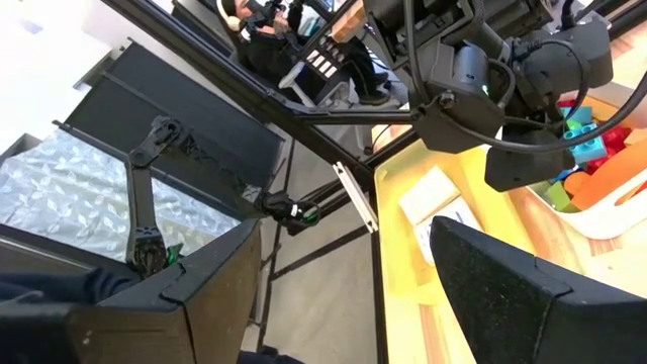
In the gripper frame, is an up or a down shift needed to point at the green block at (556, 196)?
down

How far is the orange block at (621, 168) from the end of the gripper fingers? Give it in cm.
33.9

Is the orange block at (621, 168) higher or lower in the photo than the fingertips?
Higher

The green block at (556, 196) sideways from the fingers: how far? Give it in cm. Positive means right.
+25.8

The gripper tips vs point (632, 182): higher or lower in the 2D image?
Lower

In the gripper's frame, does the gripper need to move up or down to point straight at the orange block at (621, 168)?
down

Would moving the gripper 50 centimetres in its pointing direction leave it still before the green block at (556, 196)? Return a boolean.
False

